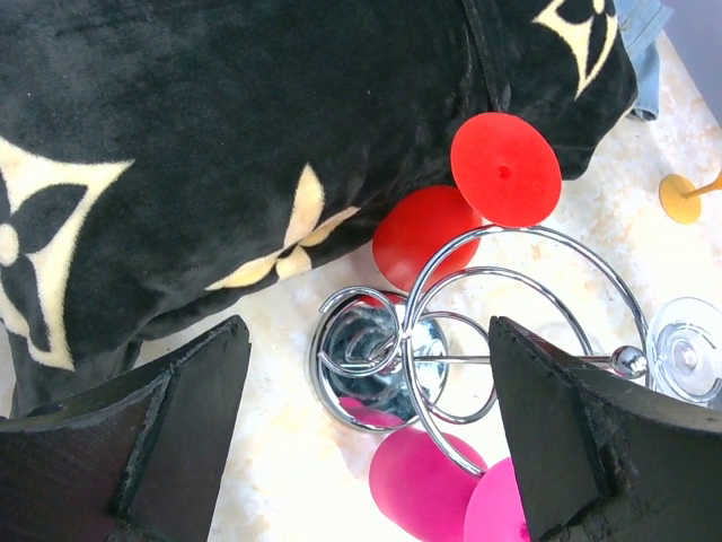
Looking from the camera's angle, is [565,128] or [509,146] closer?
[509,146]

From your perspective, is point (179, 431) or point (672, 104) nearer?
point (179, 431)

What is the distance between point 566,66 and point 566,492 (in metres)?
0.414

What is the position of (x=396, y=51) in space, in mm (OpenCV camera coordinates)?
(22, -161, 321)

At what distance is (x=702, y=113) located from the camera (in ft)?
2.247

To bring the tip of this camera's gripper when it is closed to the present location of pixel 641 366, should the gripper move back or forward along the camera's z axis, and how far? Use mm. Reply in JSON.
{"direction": "forward", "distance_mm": 28}

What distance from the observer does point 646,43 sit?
25.15 inches

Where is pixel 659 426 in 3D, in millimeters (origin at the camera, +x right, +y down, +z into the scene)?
(41, 22, 61)

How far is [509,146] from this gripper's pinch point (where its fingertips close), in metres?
0.176

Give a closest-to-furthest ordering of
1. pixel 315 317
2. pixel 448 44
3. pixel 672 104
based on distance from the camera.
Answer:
pixel 448 44
pixel 315 317
pixel 672 104

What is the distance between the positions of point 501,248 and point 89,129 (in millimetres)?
433

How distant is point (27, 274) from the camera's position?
0.252m

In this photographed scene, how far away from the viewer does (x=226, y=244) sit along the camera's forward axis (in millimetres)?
307

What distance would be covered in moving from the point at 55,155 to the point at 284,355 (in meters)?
0.262

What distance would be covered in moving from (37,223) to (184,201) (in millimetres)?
80

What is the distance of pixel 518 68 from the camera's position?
1.266ft

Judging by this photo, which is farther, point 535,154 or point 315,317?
point 315,317

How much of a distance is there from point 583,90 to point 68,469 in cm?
49.5

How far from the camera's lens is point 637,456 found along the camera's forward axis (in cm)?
6.6

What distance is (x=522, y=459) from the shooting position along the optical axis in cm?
11.6

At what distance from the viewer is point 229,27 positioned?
27.6cm

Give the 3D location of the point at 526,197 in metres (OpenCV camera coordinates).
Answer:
(0.096, -0.045, 0.263)

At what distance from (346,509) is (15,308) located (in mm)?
329

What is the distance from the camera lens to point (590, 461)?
80 millimetres

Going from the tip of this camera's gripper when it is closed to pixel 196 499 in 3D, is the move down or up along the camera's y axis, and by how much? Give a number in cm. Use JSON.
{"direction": "down", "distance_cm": 3.6}

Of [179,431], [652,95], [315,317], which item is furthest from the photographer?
[652,95]

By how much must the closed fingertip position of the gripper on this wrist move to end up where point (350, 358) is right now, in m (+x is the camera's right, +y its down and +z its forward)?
(-0.017, 0.066, 0.285)
